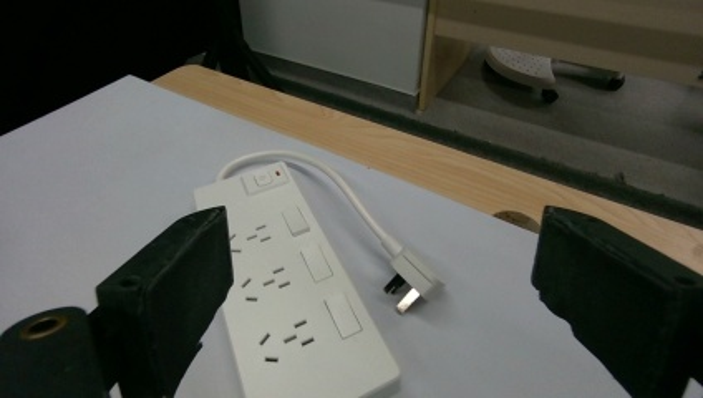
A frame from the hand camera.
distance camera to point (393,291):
10.2 inches
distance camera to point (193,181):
14.1 inches
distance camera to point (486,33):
48.7 inches
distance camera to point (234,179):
12.6 inches
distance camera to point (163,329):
2.5 inches
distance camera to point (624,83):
65.5 inches
